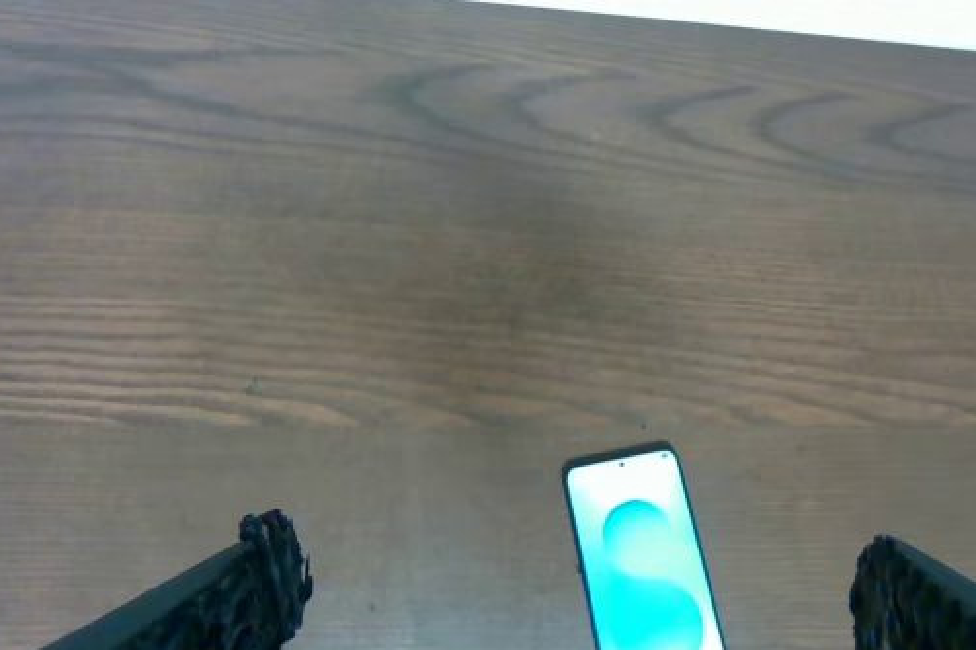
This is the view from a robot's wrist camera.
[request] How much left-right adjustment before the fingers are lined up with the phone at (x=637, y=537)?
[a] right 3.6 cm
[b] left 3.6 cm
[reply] [a]
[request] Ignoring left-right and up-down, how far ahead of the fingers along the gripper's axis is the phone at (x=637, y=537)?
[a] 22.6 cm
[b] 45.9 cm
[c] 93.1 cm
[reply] [a]
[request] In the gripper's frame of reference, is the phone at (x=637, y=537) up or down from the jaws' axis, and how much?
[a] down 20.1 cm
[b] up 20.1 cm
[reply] [a]
